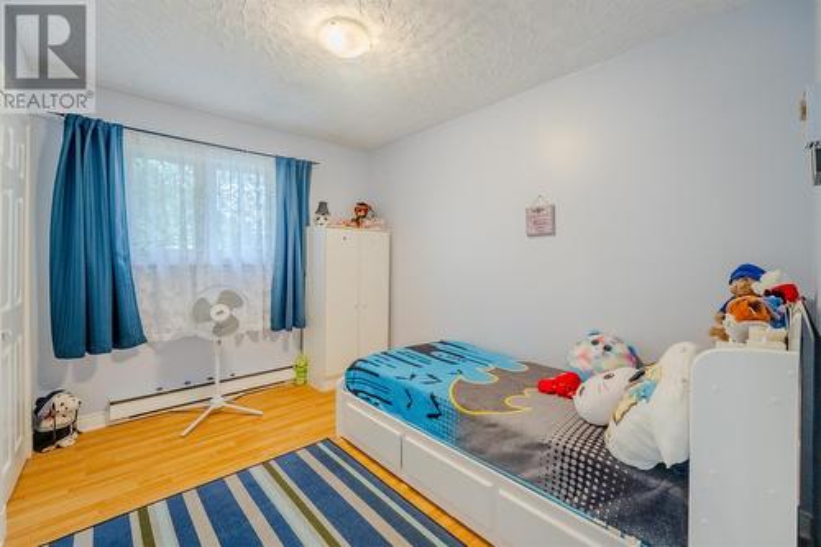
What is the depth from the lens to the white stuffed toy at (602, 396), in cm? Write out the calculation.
Edge pixels: (627, 367), (591, 424)
True size across the view ≈ 30.7 cm
Apparent size = √((627 - 591)² + (424 - 367)²) = 67 px
Focal length ≈ 370 px
Distance from the camera = focal length · true size / apparent size = 370 · 30.7 / 67 = 169.5 cm
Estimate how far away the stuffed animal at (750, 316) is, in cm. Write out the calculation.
Edge pixels: (723, 319), (772, 319)
True size across the view ≈ 18.8 cm
Apparent size = 772 - 723 = 49 px
Distance from the camera = focal length · true size / apparent size = 370 · 18.8 / 49 = 142.0 cm
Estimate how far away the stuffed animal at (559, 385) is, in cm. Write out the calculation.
Edge pixels: (539, 379), (579, 387)
True size across the view ≈ 23.2 cm
Apparent size = √((579 - 539)² + (387 - 379)²) = 41 px
Distance from the camera = focal length · true size / apparent size = 370 · 23.2 / 41 = 209.4 cm
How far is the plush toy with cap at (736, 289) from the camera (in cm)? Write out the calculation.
Edge pixels: (752, 263), (720, 341)
True size across the view ≈ 37.9 cm
Apparent size = √((752 - 720)² + (341 - 263)²) = 84 px
Distance from the camera = focal length · true size / apparent size = 370 · 37.9 / 84 = 166.9 cm
